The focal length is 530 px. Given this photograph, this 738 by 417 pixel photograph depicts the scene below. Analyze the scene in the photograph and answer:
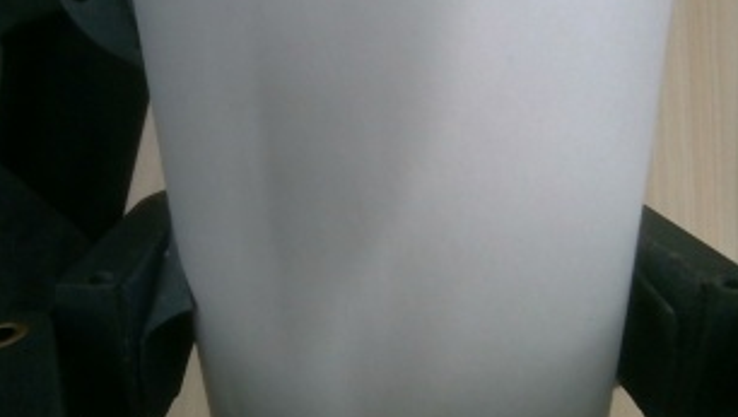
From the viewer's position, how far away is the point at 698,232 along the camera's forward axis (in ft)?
0.697

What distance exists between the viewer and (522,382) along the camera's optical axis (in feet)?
0.219

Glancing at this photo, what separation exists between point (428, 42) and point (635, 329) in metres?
0.056

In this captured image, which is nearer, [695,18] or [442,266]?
[442,266]

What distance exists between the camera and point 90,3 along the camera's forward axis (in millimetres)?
61

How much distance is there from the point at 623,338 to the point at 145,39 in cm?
7.8

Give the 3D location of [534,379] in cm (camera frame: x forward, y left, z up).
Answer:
(6.7, -2.0, -2.1)

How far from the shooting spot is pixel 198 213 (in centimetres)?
6.2

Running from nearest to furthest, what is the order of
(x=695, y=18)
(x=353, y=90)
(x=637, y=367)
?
(x=353, y=90) < (x=637, y=367) < (x=695, y=18)

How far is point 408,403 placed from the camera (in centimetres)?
6.4

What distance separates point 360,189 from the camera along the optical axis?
0.176 ft

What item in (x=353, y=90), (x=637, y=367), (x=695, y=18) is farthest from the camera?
(x=695, y=18)

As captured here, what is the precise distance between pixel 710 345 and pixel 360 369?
4.5 centimetres

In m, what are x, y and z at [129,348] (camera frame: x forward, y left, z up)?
(0.064, 0.030, -0.017)

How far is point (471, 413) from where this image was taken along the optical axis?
0.066 meters

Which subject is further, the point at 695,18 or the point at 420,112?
the point at 695,18

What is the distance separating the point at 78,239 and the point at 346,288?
222 millimetres

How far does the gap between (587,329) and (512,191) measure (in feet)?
0.082

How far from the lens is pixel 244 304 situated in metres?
0.063

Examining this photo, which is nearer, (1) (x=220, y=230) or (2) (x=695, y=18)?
(1) (x=220, y=230)

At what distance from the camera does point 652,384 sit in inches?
3.06

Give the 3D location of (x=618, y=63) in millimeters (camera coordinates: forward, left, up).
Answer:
(55, -26, 15)
